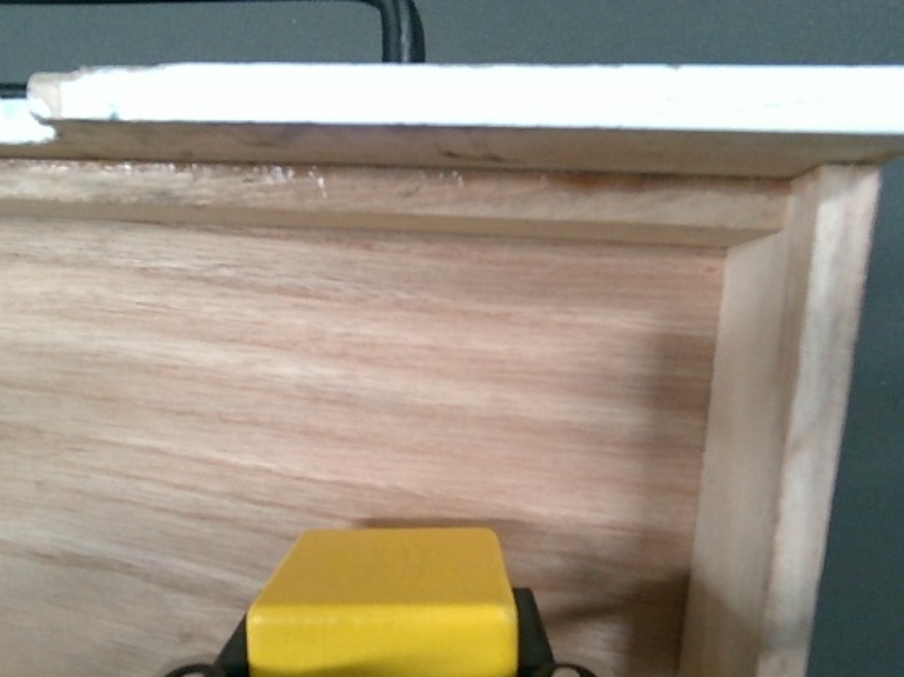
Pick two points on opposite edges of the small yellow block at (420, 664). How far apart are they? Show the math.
Physical size ~ 4.7 cm
Edges: (251, 664), (516, 664)
Size in the image = 516 - 251 = 265 px
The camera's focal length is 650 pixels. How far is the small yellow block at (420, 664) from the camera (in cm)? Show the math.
Depth = focal length * physical size / size in the image = 650 * 4.7 / 265 = 11.5 cm
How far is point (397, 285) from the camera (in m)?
0.179
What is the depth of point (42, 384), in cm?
20.0
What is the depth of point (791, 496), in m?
0.134
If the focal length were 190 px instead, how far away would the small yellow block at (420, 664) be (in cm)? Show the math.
Depth = focal length * physical size / size in the image = 190 * 4.7 / 265 = 3.4 cm
